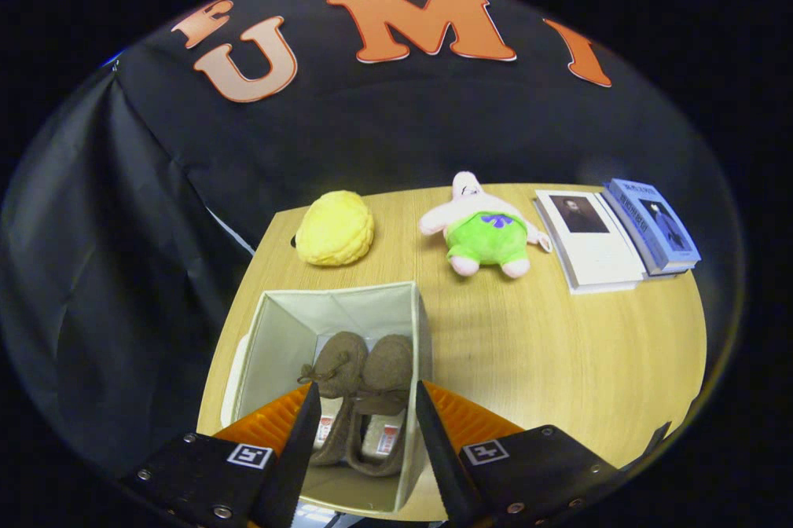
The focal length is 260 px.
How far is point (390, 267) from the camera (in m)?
0.487
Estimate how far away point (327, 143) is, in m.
0.590
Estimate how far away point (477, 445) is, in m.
0.069
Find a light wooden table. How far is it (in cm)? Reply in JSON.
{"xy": [564, 357], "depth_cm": 28.8}
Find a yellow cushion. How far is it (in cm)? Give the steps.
Position in the image: (335, 228)
Opposite edges: (298, 228), (374, 228)
Size in pixels = 374 - 298 = 76 px
Real size: about 14.3 cm
Depth = focal length * real size / size in pixels = 260 * 14.3 / 76 = 48.9 cm
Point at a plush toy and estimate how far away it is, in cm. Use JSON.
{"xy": [484, 226], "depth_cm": 34.4}
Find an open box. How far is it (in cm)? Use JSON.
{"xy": [297, 322], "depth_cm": 35.5}
